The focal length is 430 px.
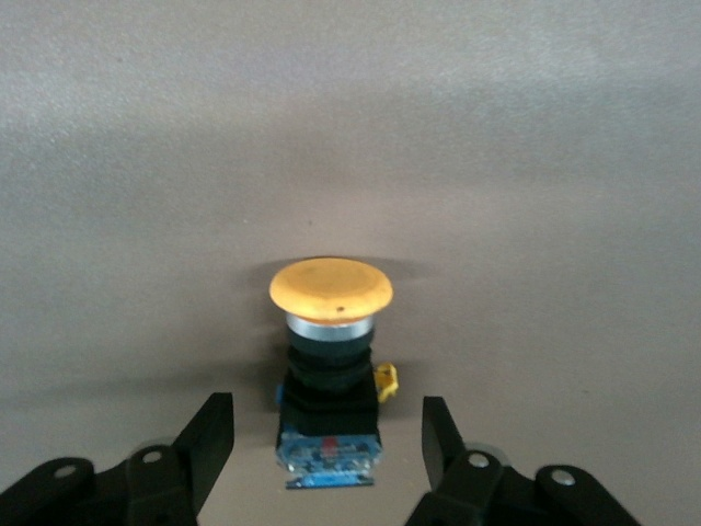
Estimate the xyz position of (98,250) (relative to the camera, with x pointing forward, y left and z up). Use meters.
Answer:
(0.145, 0.088, 0.006)

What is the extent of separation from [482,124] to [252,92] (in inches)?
2.97

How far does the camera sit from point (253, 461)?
0.178 metres

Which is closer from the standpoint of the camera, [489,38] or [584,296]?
[489,38]

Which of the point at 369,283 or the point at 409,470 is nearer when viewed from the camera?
the point at 369,283

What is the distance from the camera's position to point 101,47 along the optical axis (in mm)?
126

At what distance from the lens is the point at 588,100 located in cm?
14.1

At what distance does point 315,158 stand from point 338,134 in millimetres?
11

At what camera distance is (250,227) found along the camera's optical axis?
0.147 metres

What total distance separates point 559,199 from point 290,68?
0.102m

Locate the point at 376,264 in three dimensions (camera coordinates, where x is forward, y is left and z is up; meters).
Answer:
(0.154, -0.008, 0.001)

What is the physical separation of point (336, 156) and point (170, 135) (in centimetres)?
5.4

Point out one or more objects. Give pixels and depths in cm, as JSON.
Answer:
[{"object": "button", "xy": [330, 361], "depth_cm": 13.3}]

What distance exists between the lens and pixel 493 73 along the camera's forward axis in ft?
0.446

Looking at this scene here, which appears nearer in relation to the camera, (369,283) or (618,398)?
(369,283)

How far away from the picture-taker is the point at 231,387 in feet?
0.545

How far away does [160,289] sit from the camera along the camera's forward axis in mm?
151

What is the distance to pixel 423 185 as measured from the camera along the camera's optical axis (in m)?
0.146
